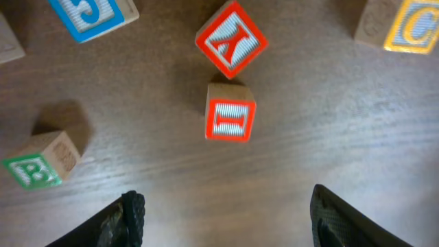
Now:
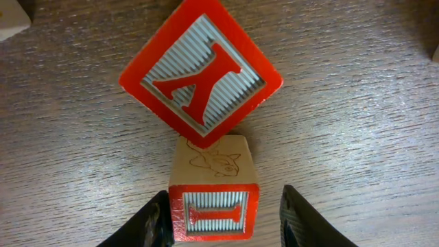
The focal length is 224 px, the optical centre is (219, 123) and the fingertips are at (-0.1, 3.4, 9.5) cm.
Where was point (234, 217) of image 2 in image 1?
[240, 124]
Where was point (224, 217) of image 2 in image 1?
[235, 124]
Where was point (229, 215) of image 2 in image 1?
[237, 123]
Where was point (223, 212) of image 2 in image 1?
[234, 120]
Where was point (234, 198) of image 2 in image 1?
[241, 111]
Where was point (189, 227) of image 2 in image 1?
[214, 129]
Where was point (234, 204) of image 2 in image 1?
[241, 115]
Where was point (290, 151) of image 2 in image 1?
[277, 96]
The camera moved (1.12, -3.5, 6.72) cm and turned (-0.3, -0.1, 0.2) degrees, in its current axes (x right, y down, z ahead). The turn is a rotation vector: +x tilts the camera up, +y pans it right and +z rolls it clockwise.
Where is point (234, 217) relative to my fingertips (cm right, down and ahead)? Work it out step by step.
Match in image 1: (240, 124)
Lens distortion: small
Without the rotation = (240, 124) rotated by (0.3, 0.1, -0.2) degrees = (240, 123)
Parallax in y = 123 − 217 = -94 px
Pixels from centre = 123 − 123 = 0 px
Depth = (focal length × move down − pixels from centre × move ahead) ÷ parallax = (224 × (-3.5) − 0 × 6.72) ÷ (-94) = (-784 − 0) ÷ (-94) = -784 ÷ (-94) = 8.3 cm
Right of the camera = (x − centre x) × depth ÷ focal length = (234 − 219) × 8.3 ÷ 224 = 0.6 cm
Down from the camera = (y − centre y) × depth ÷ focal length = (217 − 123) × 8.3 ÷ 224 = 3.5 cm
Offset = (right, down, depth) − fingertips = (0.6, 3.5, 8.3) − (-0.1, 3.4, 9.5) = (0.7, 0.1, -1.2) cm
If I closed now, would that point be between the fingertips? yes
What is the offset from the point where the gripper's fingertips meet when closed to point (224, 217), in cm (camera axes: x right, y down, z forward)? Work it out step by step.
Match in image 1: (235, 124)
Lens distortion: small
Without the rotation = (235, 124) rotated by (0.3, 0.1, -0.2) degrees = (235, 123)
Parallax in y = 123 − 217 = -94 px
Pixels from centre = 123 − 123 = 0 px
Depth = (focal length × move down − pixels from centre × move ahead) ÷ parallax = (224 × (-3.5) − 0 × 6.72) ÷ (-94) = (-784 − 0) ÷ (-94) = -784 ÷ (-94) = 8.3 cm
Right of the camera = (x − centre x) × depth ÷ focal length = (224 − 219) × 8.3 ÷ 224 = 0.2 cm
Down from the camera = (y − centre y) × depth ÷ focal length = (217 − 123) × 8.3 ÷ 224 = 3.5 cm
Offset = (right, down, depth) − fingertips = (0.2, 3.5, 8.3) − (-0.1, 3.4, 9.5) = (0.3, 0.1, -1.2) cm
If I closed now, would that point be between the fingertips? yes
